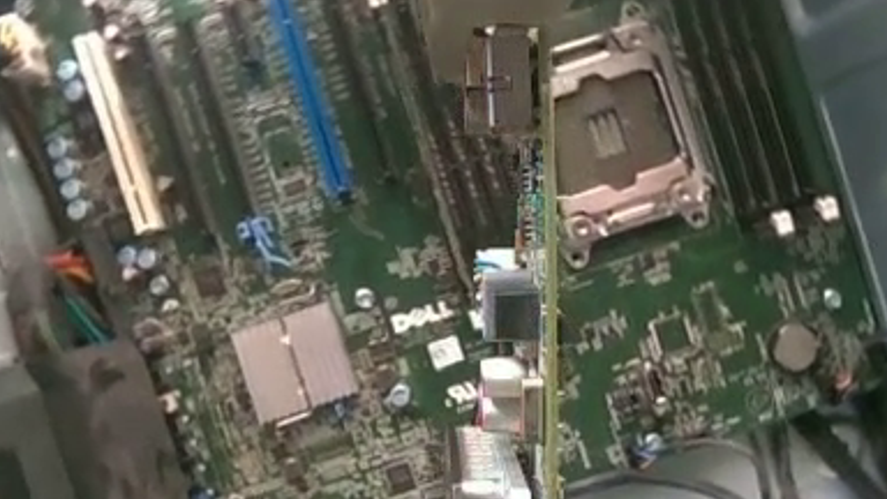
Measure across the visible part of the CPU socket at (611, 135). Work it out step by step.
Real span ≈ 8.4 cm
Edge pixels: (581, 40), (641, 227)
Span in pixels = √((641 − 581)² + (227 − 40)²) = 196 px
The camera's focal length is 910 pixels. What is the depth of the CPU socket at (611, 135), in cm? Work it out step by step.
Depth = focal length × real span / span in pixels = 910 × 8.4 / 196 = 39.0 cm
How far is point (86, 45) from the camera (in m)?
0.377
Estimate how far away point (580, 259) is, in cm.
39.6
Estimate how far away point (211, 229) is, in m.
0.388
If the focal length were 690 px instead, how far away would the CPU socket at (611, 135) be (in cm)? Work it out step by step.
Depth = focal length × real span / span in pixels = 690 × 8.4 / 196 = 29.6 cm
